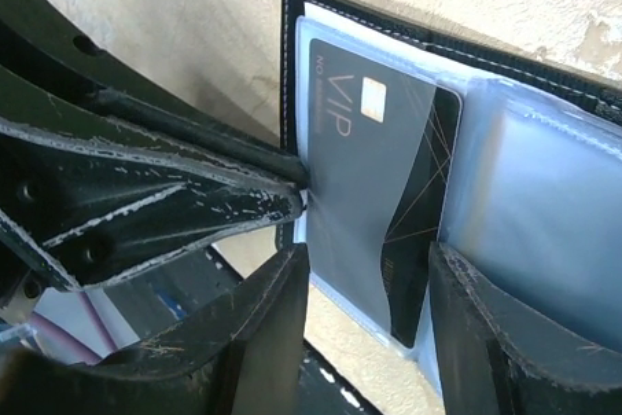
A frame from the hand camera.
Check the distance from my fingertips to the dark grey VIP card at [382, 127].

Something like 36 millimeters.

